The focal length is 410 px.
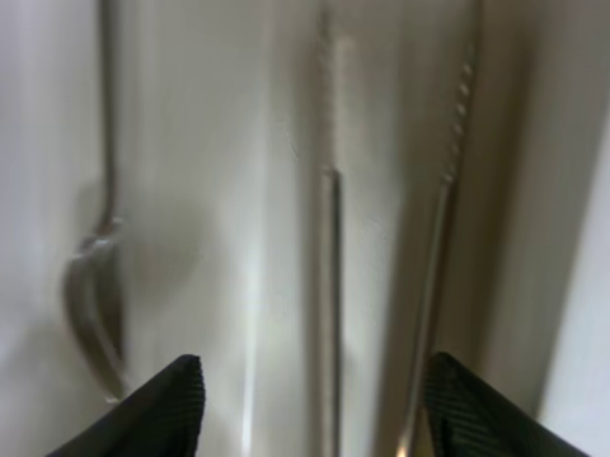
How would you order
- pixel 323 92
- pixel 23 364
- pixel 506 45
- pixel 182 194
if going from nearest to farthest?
pixel 506 45, pixel 323 92, pixel 182 194, pixel 23 364

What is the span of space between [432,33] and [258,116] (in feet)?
0.193

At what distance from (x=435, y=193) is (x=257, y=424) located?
0.366ft

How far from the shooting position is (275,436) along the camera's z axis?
160 millimetres

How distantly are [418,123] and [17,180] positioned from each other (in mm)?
160

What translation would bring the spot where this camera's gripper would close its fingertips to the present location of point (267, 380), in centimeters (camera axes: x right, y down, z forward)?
(-1.6, 2.3, 6.1)

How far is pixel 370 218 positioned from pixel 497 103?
1.93 inches

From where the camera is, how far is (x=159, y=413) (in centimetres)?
7.2

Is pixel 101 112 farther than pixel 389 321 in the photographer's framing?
Yes

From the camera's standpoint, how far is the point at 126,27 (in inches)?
5.74

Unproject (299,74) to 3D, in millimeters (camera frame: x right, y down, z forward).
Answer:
(-2, -49, 131)

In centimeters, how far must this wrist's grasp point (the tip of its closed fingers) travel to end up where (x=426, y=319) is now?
5.1

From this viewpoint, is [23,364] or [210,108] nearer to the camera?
[210,108]

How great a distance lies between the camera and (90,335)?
15.2 cm

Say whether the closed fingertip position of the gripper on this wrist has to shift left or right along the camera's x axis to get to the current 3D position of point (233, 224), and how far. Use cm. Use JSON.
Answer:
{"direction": "left", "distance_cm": 2.7}

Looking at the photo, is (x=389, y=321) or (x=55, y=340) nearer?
(x=389, y=321)

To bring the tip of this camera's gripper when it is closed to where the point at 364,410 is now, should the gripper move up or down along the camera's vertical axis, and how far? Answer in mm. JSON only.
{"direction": "down", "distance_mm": 30}

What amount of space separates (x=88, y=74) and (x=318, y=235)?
10.7cm

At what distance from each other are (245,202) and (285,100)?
3.7 centimetres

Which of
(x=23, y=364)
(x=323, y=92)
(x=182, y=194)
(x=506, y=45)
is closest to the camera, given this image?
(x=506, y=45)

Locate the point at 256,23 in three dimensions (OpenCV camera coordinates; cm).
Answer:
(-1.6, -6.6, 13.2)

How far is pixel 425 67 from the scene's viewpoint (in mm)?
118

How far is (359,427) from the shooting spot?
0.146 meters

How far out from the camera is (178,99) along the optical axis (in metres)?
0.144

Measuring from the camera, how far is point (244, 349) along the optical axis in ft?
0.512

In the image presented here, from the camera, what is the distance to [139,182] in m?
0.153

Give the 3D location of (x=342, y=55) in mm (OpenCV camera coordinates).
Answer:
(12, -53, 125)
